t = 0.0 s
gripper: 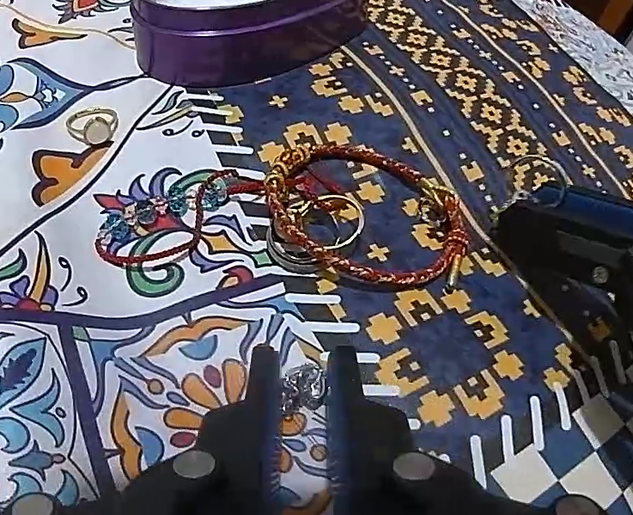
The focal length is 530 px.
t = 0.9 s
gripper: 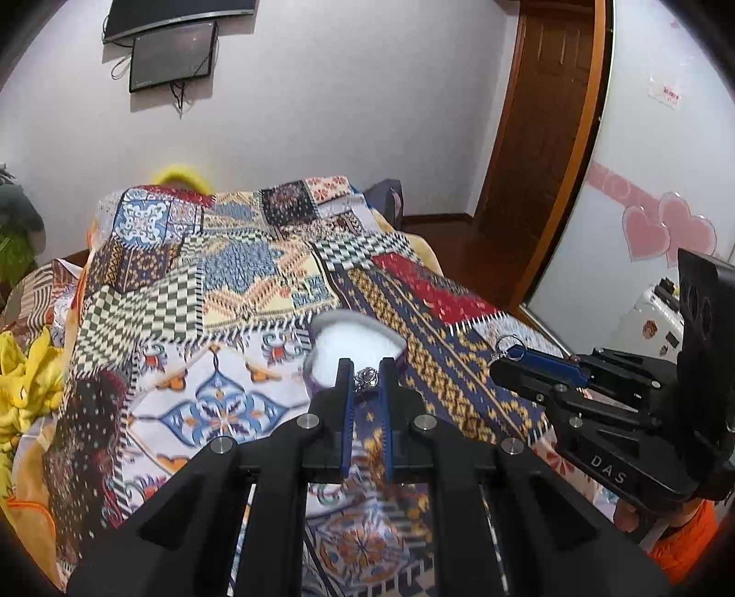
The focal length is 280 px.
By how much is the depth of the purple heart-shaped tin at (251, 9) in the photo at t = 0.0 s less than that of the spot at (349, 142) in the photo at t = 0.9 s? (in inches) 48.6in
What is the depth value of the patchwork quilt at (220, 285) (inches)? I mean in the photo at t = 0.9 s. about 13.1in
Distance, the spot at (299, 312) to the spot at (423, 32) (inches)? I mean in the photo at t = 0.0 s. about 6.1in
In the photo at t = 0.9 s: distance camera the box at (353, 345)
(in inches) about 10.8in
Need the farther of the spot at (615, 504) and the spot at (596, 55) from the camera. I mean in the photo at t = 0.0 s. the spot at (596, 55)
